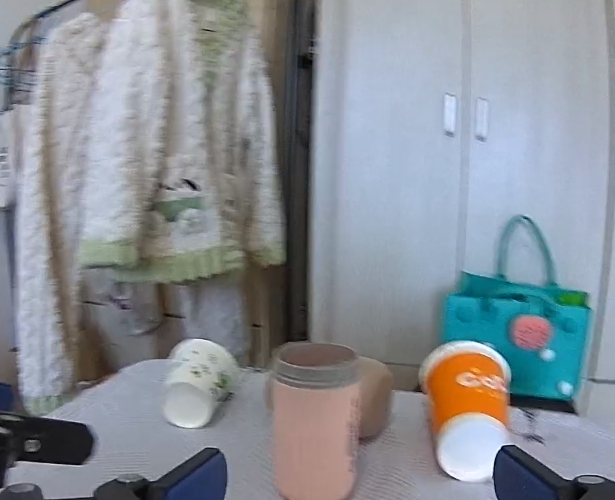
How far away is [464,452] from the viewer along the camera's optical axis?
1.151 ft

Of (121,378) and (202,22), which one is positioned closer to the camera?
(121,378)

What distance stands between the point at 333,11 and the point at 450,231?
1.953ft

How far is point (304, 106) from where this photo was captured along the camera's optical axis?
1.46 meters

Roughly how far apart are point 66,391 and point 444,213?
93.2 centimetres

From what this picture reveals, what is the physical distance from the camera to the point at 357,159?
1123 mm

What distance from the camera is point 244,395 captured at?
521 mm

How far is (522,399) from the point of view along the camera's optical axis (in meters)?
0.88

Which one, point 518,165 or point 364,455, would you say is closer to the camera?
point 364,455

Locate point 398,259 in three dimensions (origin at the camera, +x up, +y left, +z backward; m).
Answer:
(-0.019, -0.204, -1.118)

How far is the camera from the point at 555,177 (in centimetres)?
100.3

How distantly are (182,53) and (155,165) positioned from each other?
22.9 centimetres

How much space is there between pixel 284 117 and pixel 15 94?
81.6 cm

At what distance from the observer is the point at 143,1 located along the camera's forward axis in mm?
810

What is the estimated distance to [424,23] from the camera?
104.8 centimetres

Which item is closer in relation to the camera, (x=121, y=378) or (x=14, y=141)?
(x=121, y=378)

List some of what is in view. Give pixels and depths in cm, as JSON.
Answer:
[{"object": "brown cup", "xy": [374, 397], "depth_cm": 41.1}, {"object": "orange cup", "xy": [463, 407], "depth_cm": 36.9}]

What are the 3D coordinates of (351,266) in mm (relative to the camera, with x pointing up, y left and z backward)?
(-38, -101, -1151)
